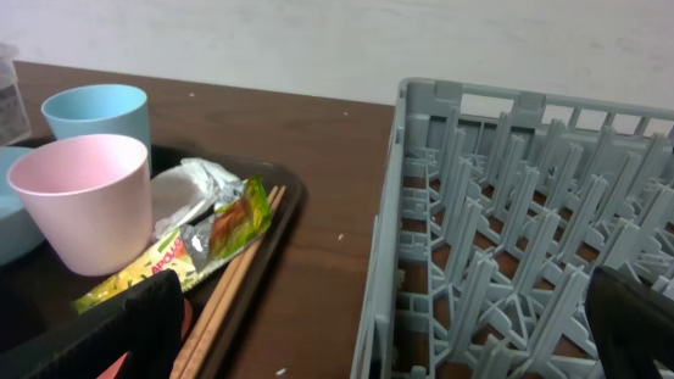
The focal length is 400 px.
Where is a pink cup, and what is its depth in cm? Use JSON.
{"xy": [79, 179], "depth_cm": 29.0}
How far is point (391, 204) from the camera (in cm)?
23.4
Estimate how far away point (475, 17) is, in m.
0.545
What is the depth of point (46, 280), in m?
0.276
